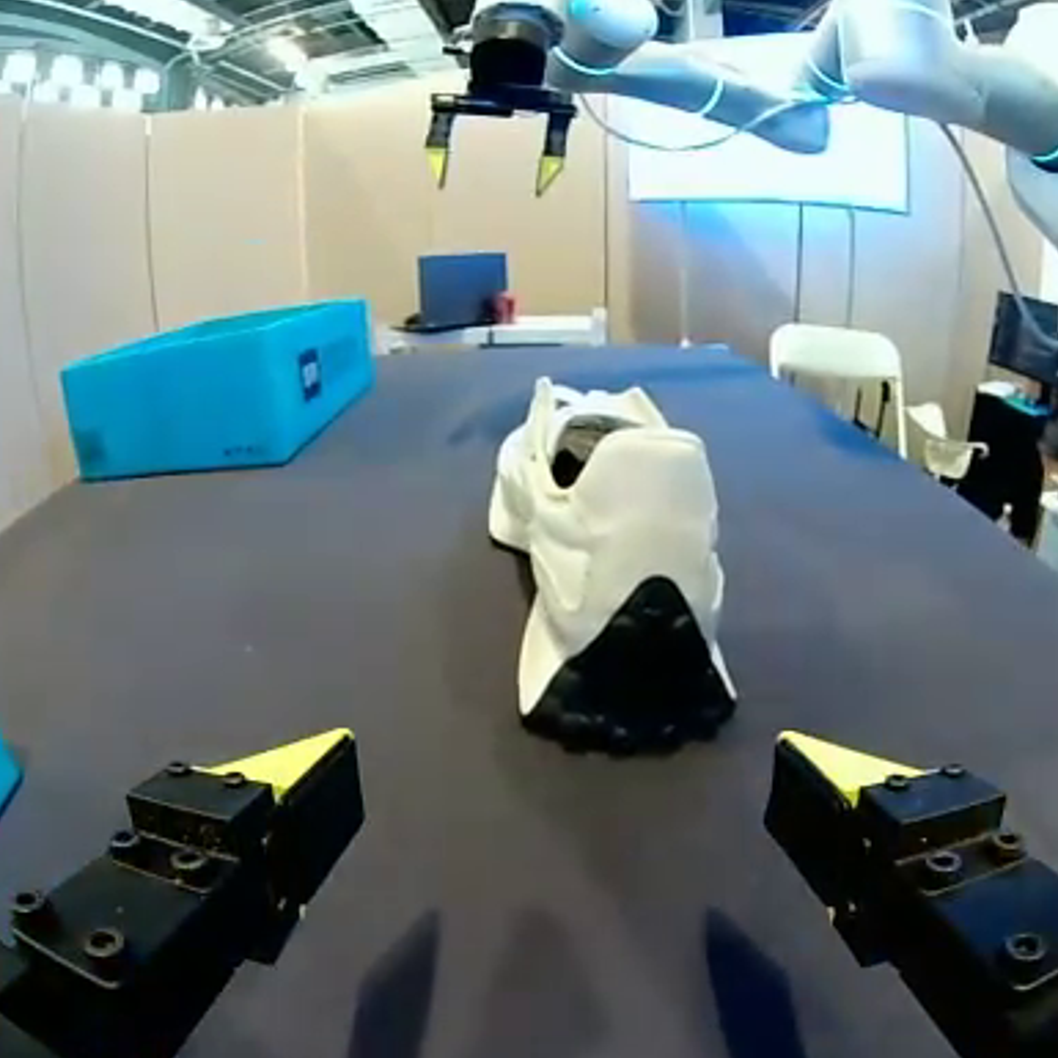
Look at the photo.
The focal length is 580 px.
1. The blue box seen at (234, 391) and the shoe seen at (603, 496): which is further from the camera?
The blue box
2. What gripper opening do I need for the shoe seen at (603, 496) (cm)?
Around 6.9 cm
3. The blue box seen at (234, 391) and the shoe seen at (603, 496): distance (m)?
Around 0.471 m
